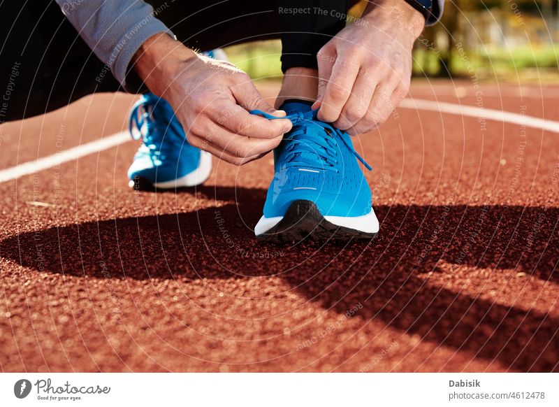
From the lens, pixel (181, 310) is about 75.2 cm away.
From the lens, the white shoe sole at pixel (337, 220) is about 85.7 cm away.
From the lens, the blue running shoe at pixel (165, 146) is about 117.7 cm away.
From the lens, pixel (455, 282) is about 78.3 cm away.
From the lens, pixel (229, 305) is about 76.0 cm away.
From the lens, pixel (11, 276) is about 82.8 cm away.
